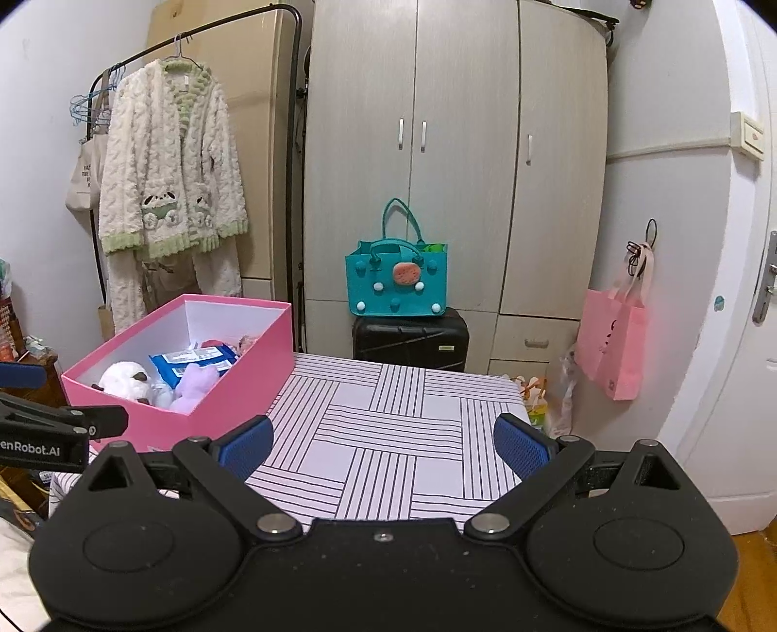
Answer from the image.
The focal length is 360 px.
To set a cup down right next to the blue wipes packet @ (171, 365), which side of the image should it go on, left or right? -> Left
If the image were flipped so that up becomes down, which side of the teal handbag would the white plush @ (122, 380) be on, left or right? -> Left
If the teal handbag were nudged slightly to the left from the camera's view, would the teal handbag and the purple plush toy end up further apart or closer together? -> Closer together
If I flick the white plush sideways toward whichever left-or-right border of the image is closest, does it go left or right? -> Left
